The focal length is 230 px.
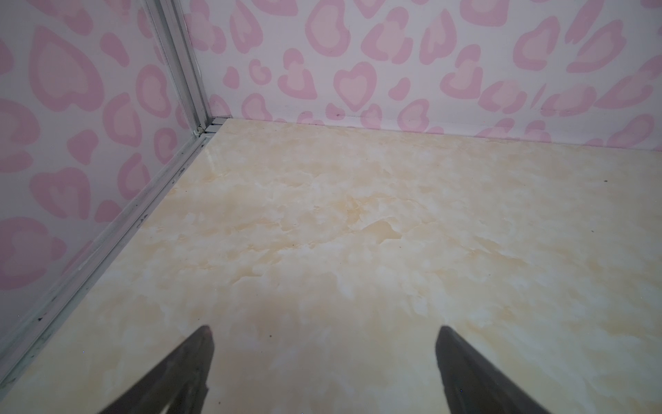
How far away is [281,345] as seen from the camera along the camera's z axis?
17.9 centimetres

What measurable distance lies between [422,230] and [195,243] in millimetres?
245

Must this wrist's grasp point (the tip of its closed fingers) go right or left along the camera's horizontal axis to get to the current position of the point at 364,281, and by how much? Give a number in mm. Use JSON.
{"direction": "right", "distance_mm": 40}

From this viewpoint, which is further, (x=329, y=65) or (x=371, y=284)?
(x=329, y=65)

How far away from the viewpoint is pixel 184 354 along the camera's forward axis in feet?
0.254

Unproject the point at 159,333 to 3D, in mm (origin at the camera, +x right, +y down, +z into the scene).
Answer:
(-129, 94, 182)

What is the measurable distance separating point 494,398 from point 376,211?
0.221 m

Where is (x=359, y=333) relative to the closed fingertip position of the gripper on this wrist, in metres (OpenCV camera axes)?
(0.030, 0.044, 0.092)

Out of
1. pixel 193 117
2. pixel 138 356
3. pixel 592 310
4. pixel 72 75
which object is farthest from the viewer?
pixel 193 117

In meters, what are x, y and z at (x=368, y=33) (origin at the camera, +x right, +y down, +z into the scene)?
(0.071, -0.248, 0.356)

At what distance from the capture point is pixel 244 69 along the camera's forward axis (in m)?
0.405

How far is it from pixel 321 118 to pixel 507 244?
34.3 centimetres

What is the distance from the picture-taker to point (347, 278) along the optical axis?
218 millimetres

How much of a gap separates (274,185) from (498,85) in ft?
1.303

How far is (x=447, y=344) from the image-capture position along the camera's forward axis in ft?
0.282

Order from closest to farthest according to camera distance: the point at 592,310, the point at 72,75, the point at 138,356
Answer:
the point at 138,356 < the point at 592,310 < the point at 72,75

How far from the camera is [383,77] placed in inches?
15.41

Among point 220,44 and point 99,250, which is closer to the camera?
point 99,250

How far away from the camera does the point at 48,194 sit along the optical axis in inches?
9.54

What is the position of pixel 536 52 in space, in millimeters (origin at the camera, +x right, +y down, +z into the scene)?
(325, -218, 351)

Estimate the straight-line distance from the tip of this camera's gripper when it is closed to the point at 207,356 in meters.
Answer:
0.044

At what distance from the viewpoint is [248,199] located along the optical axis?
28.6 cm

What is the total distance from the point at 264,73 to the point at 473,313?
43.4 cm

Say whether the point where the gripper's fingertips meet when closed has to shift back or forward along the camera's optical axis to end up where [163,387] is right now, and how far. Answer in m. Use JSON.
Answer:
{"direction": "back", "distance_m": 0.027}

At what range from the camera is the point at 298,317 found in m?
0.193

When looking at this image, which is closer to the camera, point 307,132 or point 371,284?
point 371,284

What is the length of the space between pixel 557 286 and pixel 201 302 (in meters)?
0.327
